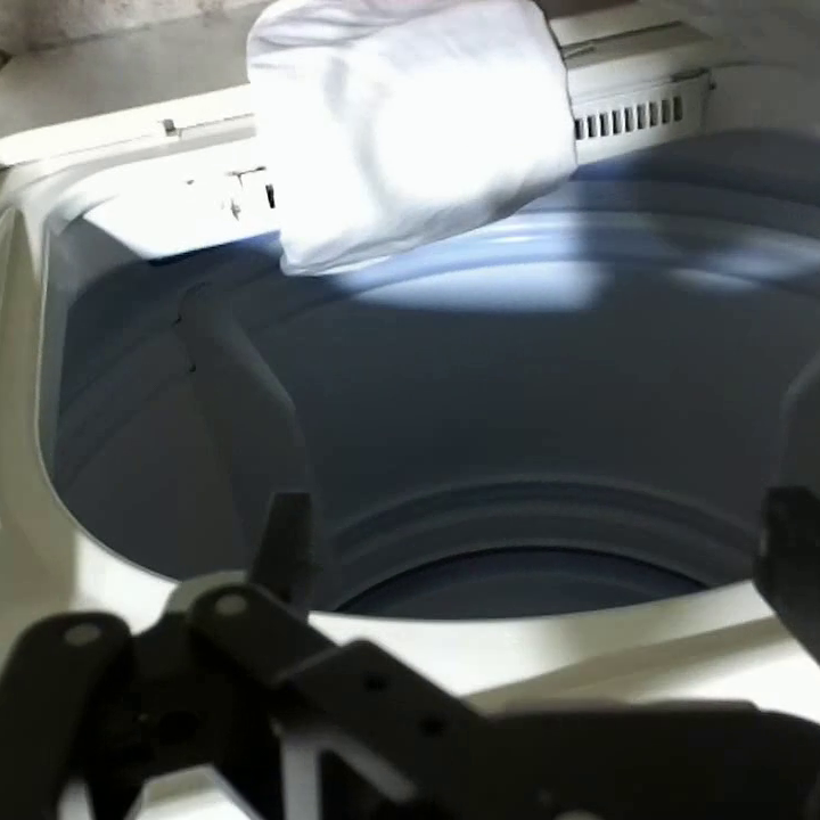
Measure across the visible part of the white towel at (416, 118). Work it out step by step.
Actual size ≈ 19.8 cm
Edge pixels: (258, 144), (569, 94)
Size in the image = sqrt((569 - 258)^2 + (144 - 94)^2) = 315 px
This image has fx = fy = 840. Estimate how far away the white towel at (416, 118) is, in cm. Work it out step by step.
Depth = focal length * actual size / size in the image = 840 * 19.8 / 315 = 52.8 cm
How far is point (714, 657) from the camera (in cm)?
24.3
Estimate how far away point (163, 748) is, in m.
0.109
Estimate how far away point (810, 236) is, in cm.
64.8
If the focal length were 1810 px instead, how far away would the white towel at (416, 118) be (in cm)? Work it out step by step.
Depth = focal length * actual size / size in the image = 1810 * 19.8 / 315 = 113.8 cm
